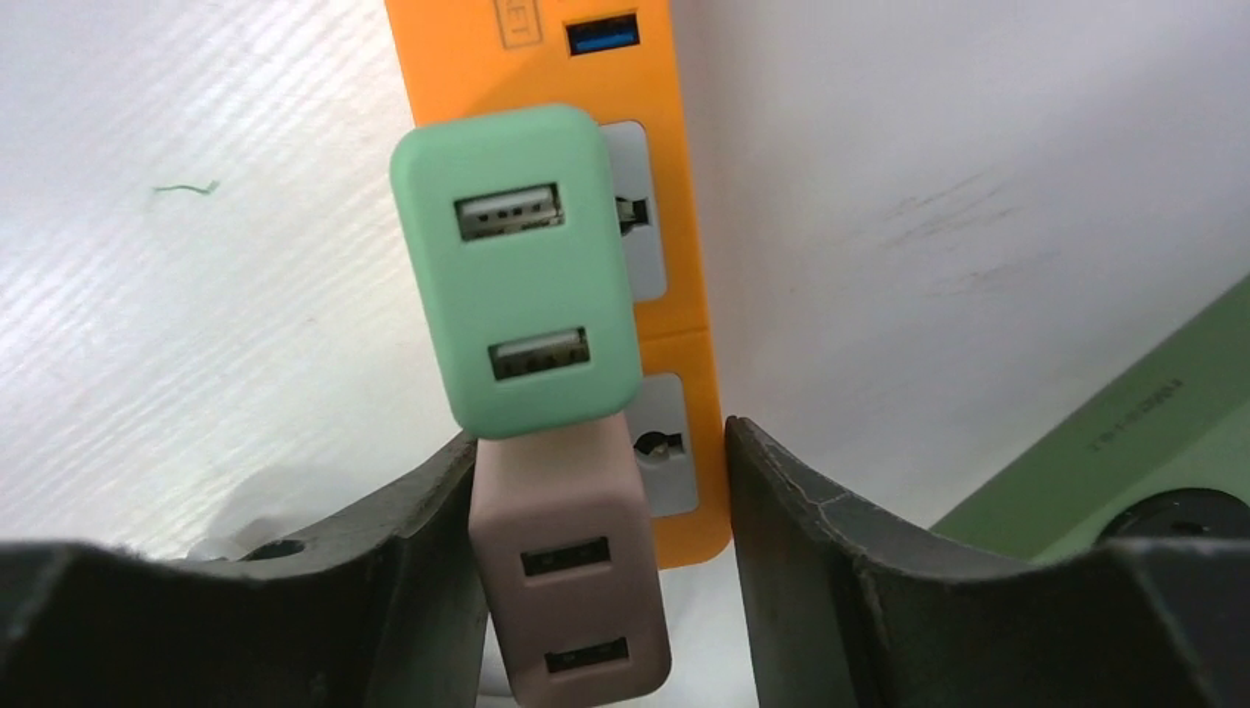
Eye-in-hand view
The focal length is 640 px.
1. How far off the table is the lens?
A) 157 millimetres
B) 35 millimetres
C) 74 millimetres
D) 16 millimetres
A
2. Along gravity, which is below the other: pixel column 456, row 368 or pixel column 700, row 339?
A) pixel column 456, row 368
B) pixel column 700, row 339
B
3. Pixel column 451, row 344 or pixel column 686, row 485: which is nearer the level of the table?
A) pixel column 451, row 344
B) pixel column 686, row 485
B
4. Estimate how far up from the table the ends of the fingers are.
24 millimetres
